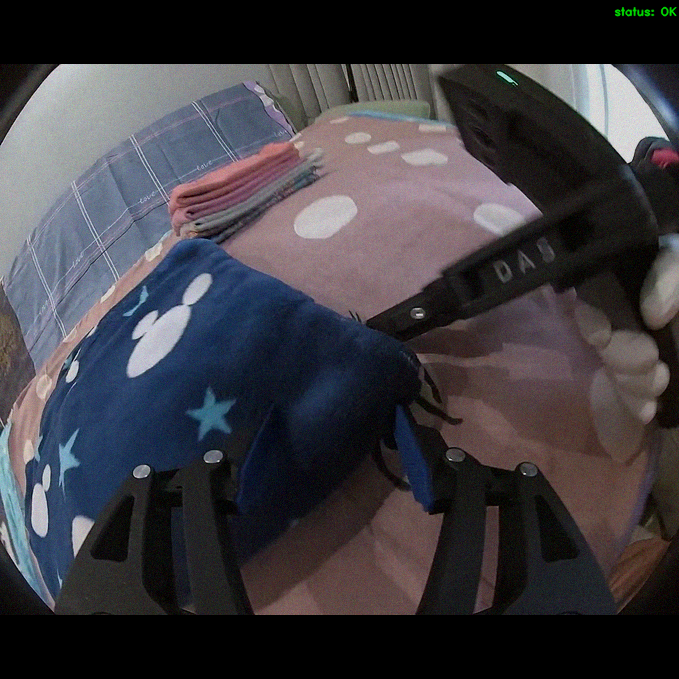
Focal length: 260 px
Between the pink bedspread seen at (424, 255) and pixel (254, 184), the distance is 23.3 centimetres.
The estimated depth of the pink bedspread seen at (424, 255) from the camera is 19.3 centimetres.
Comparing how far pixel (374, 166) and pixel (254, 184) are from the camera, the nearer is pixel (254, 184).
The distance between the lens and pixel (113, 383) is 14.1 centimetres.
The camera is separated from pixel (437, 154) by 33.7 centimetres.
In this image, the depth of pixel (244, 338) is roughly 12.8 centimetres.
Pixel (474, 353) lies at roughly 14.6 centimetres from the camera.
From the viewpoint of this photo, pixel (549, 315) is 14.4 centimetres away.
